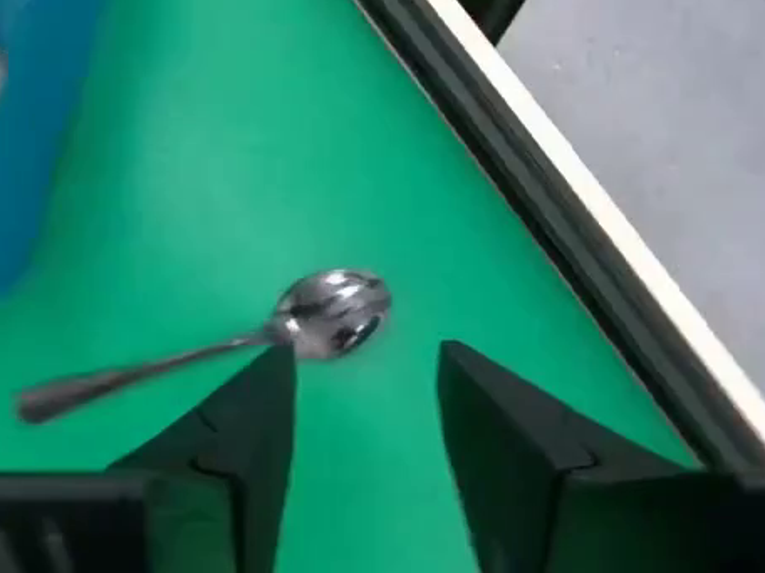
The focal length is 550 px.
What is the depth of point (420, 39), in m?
0.28
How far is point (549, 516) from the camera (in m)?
0.06
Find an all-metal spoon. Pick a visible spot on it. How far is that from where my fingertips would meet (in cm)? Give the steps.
Where the fingertips would meet: at (363, 367), depth ≈ 10.9 cm
All-metal spoon: at (331, 310), depth ≈ 25.4 cm
Ahead = object depth - fingertip depth = 25.4 - 10.9 = 14.5 cm
Right of the fingertips ≈ -0.1 cm
Down from the fingertips ≈ -0.2 cm
Straight-line distance = √(ahead² + right² + down²) = √(14.5² + (-0.1)² + (-0.2)²) = 14.5 cm
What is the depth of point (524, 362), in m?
0.26
